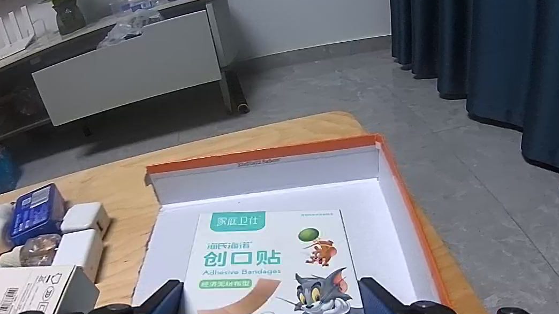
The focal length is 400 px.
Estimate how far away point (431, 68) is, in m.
1.361
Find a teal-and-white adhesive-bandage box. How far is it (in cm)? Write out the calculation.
Position in the image: (271, 288)
Edge pixels: (182, 303), (360, 301)
Apparent size = sqrt((360 - 182)^2 + (303 - 301)^2) = 178 px
Physical size: about 5.9 cm
Depth = focal length * physical size / apparent size = 400 * 5.9 / 178 = 13.3 cm
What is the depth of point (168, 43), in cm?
109.9
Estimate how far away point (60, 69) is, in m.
1.077
